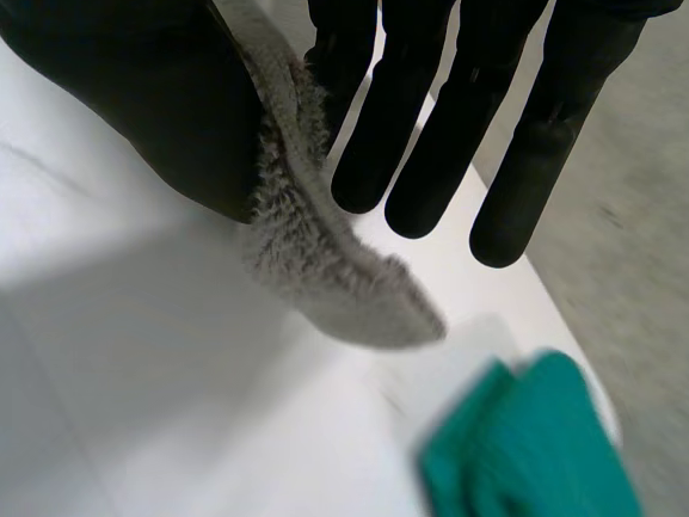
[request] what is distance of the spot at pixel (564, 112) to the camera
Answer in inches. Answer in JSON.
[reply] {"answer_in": 4.4}
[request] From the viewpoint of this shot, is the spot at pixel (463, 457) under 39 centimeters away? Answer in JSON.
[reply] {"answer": true}
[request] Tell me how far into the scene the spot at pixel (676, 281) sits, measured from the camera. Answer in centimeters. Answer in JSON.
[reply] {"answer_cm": 50.5}
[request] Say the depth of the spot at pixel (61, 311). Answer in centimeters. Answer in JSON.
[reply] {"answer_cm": 17.3}
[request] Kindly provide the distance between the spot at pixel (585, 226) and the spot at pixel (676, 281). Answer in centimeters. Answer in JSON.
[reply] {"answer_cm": 10.9}
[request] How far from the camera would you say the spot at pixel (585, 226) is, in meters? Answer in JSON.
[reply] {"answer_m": 0.545}
